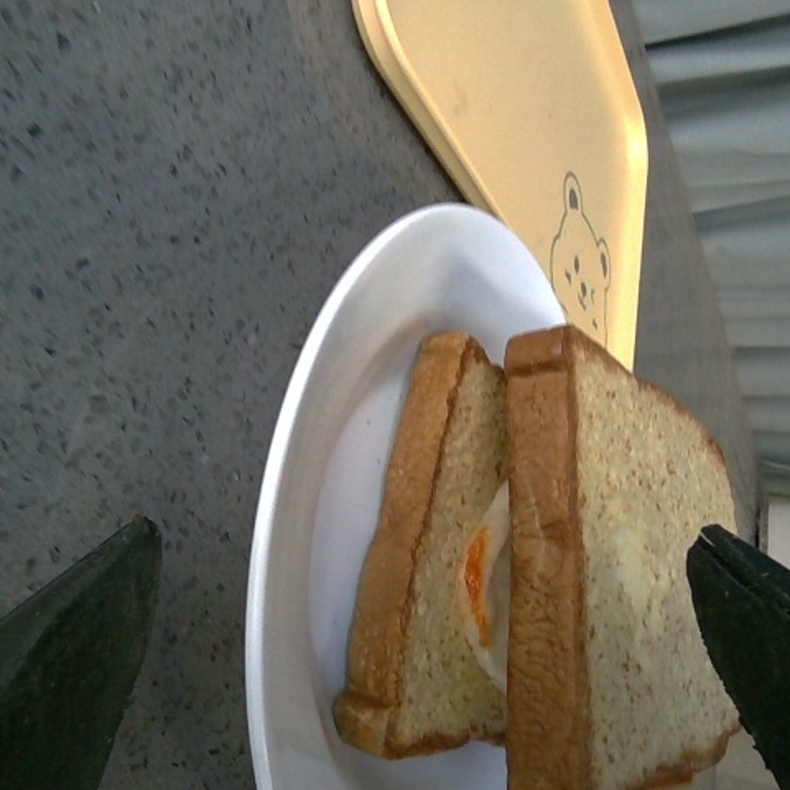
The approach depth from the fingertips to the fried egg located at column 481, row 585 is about 0.059 m.
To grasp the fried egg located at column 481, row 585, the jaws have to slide right.
